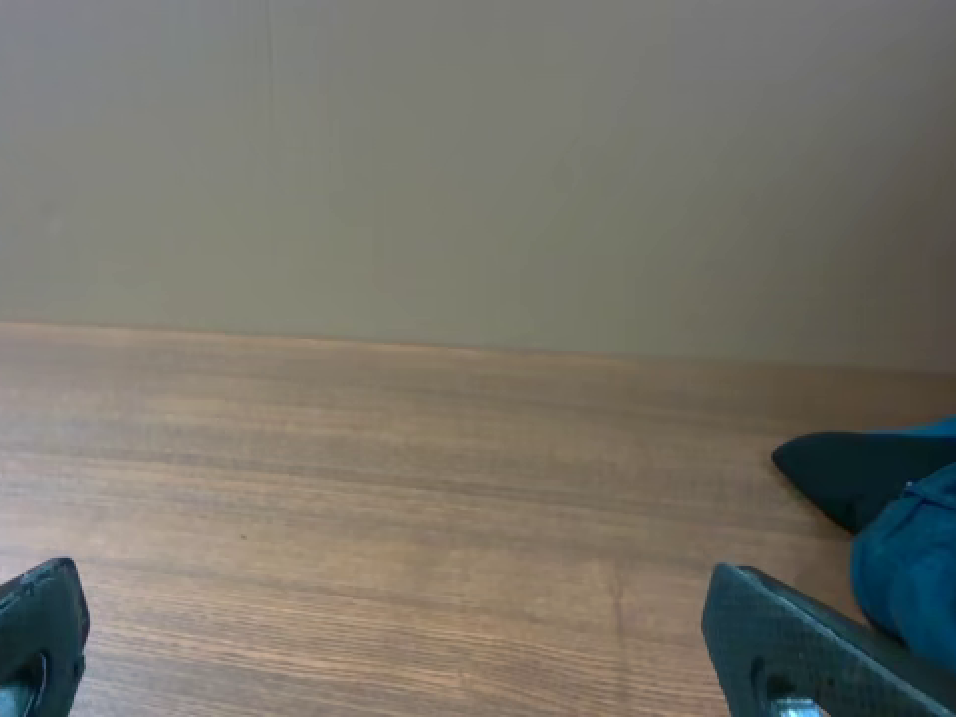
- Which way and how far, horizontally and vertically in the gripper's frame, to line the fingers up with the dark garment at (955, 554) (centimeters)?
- Shift 24.8 centimeters to the right and 13.3 centimeters down.
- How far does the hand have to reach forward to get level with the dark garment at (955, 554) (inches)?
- 6.3 inches in the pointing direction.
